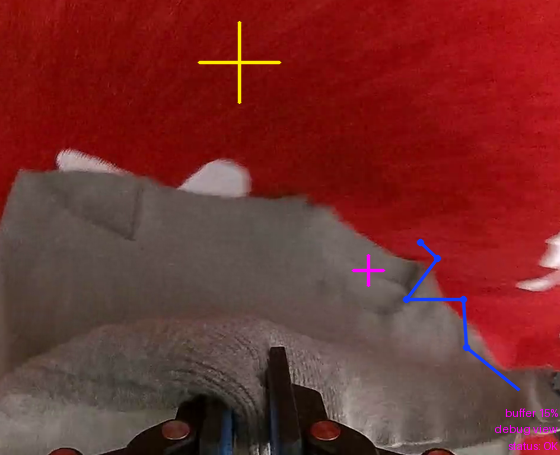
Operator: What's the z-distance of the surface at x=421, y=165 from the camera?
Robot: around 21 centimetres
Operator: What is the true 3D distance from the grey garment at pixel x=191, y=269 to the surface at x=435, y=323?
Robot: around 19 centimetres
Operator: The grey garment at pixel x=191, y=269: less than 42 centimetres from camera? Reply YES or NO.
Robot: YES
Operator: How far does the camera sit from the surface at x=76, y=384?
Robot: around 12 centimetres
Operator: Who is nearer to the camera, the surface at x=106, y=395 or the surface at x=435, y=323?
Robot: the surface at x=106, y=395
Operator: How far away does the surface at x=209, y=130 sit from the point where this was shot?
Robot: around 20 centimetres
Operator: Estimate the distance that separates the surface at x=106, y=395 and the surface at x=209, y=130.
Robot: around 14 centimetres
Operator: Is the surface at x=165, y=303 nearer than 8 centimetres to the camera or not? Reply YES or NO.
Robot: NO
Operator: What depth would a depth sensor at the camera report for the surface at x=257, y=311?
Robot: around 18 centimetres
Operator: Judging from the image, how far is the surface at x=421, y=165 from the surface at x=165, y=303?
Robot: around 16 centimetres
